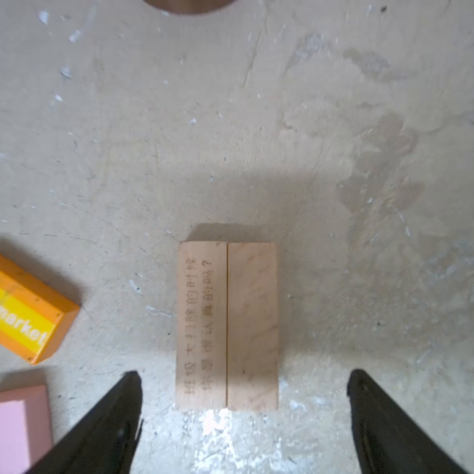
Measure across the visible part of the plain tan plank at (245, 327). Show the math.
Physical span ≈ 2.4 cm
Edges: (228, 327), (277, 327)
Apparent span = 277 - 228 = 49 px
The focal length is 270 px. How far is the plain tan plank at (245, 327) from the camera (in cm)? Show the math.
Depth = focal length · physical span / apparent span = 270 · 2.4 / 49 = 13.2 cm
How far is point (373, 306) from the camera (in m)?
0.14
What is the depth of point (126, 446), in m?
0.09
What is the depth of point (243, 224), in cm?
14.8
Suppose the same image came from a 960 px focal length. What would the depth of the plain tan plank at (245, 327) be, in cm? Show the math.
Depth = focal length · physical span / apparent span = 960 · 2.4 / 49 = 47.0 cm
